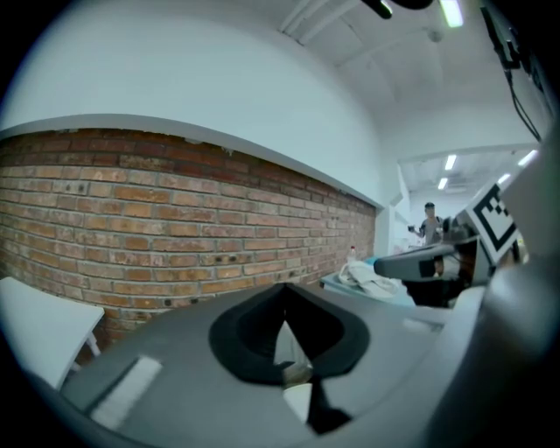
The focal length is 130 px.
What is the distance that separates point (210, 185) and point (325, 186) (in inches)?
29.14

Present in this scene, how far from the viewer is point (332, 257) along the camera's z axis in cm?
98.8

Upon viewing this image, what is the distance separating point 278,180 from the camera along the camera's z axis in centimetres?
67.6

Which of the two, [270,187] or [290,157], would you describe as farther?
[270,187]

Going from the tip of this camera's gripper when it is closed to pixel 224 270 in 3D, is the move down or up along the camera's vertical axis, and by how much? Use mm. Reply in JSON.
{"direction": "down", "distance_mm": 162}

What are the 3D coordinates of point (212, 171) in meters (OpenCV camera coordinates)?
(-0.285, -0.204, 0.486)

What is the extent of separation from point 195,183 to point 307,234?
65.5cm

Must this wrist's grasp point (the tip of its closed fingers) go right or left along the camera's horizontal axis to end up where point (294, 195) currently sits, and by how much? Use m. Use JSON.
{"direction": "right", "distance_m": 0.065}

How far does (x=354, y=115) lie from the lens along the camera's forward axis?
104.0 centimetres

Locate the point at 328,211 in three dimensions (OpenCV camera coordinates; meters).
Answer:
(0.345, -0.069, 0.938)

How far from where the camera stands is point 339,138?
797 mm

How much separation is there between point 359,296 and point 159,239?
1.015 metres

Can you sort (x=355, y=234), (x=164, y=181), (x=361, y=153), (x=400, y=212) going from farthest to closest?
(x=400, y=212) > (x=355, y=234) > (x=361, y=153) > (x=164, y=181)

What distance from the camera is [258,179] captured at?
0.610 meters

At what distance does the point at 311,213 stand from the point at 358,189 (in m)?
0.481

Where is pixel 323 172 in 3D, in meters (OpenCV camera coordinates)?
(0.228, -0.263, 0.681)

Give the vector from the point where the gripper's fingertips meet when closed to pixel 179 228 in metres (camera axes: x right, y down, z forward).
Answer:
(-0.388, -0.023, 0.311)

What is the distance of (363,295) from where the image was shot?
2.073 ft

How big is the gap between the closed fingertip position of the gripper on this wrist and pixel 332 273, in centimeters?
104.7

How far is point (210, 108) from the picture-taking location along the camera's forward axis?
13.48 inches

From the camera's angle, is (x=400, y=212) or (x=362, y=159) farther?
(x=400, y=212)

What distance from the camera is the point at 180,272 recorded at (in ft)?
1.367

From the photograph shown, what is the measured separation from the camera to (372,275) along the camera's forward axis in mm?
646

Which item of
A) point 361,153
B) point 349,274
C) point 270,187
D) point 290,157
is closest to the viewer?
point 290,157

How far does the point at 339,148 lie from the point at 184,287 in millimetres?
1154

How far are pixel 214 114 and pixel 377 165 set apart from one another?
1.742 metres

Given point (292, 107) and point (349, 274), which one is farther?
point (349, 274)
